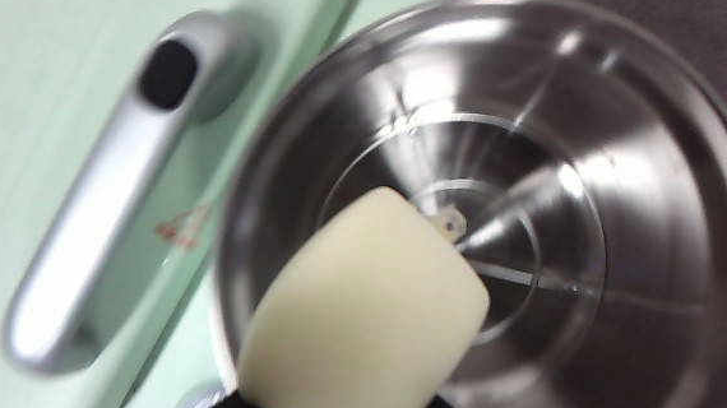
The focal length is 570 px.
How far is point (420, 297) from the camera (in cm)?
10.3
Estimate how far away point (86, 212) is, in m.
0.186
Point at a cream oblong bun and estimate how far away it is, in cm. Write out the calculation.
Pixel: (371, 316)
Opposite edges: (266, 293), (429, 402)
Size in the image = sqrt((429 - 266)**2 + (402 - 293)**2) = 196 px
Actual size ~ 3.5 cm
Distance from the camera = focal length * actual size / size in the image = 570 * 3.5 / 196 = 10.2 cm
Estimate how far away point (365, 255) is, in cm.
10.3
